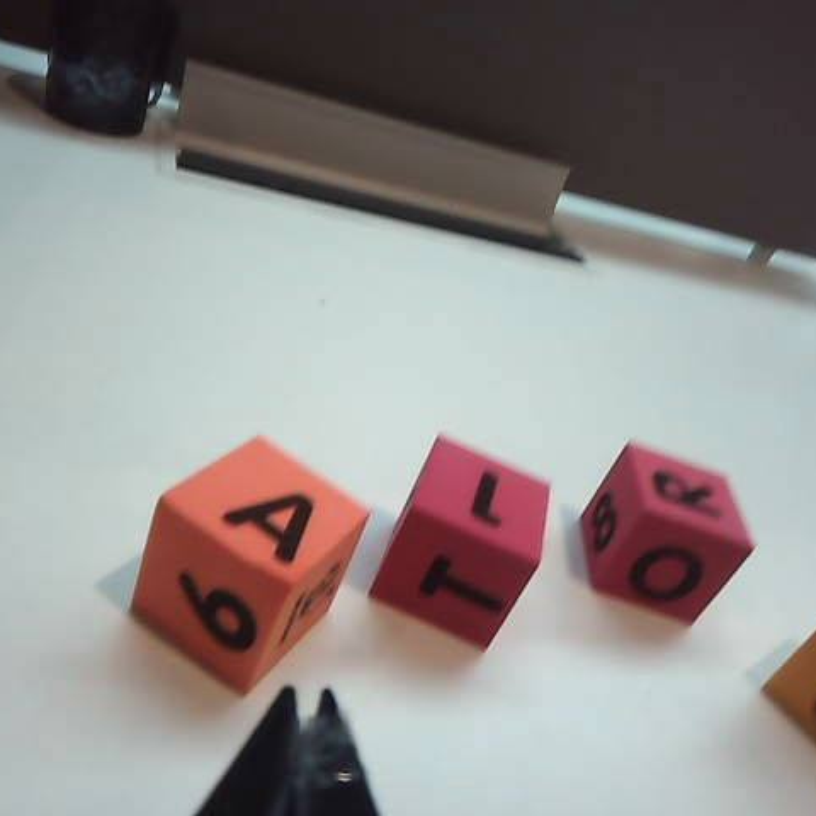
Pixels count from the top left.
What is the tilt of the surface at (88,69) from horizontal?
88°.
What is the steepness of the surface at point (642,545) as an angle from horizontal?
89°.
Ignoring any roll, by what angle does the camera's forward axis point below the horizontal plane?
32°.
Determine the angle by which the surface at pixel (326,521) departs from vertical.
88°.
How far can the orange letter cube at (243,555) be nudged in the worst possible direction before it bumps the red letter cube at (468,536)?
2cm.
